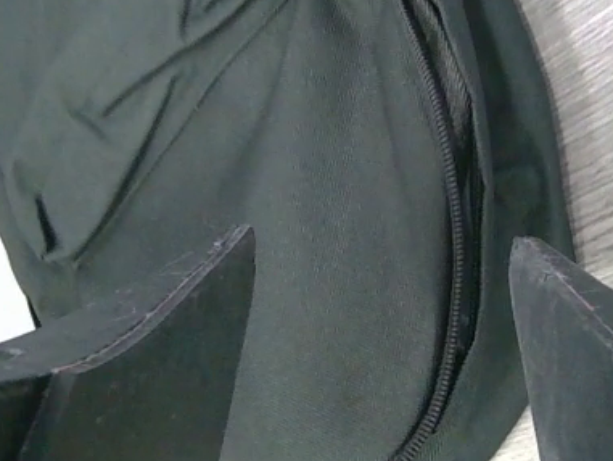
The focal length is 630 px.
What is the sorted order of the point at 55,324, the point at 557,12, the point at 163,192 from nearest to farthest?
the point at 55,324
the point at 557,12
the point at 163,192

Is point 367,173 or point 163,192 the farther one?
point 163,192

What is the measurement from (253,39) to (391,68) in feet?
0.238

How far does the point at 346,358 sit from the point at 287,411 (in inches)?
1.37

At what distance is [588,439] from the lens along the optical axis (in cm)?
9.1

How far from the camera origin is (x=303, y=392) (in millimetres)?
226

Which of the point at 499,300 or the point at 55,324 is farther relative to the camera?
the point at 499,300

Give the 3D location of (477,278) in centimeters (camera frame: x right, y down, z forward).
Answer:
(5.1, 1.4, 18.6)

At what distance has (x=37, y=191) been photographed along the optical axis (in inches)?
14.12

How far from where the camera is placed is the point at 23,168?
36.1cm

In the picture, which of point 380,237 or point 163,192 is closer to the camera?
point 380,237

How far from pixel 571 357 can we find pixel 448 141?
95 millimetres

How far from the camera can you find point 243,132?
0.835ft

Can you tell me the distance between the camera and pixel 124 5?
287 mm

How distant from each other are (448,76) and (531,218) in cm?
6.1

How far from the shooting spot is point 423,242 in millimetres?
191

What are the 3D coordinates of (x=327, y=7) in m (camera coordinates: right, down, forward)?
(0.008, -0.081, 0.223)

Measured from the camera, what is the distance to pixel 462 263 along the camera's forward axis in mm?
183

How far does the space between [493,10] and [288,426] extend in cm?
16.4

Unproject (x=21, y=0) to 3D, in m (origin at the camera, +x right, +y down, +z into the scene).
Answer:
(-0.163, -0.133, 0.374)

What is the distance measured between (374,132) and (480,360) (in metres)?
0.080

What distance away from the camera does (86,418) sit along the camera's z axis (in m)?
0.075

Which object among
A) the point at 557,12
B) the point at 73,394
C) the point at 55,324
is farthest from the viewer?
the point at 557,12
